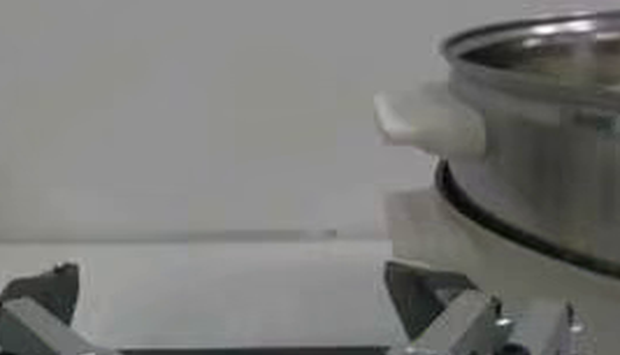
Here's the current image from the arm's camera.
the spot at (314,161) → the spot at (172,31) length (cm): 17.9
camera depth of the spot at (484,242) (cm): 34.4
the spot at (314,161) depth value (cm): 72.7
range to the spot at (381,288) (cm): 64.1
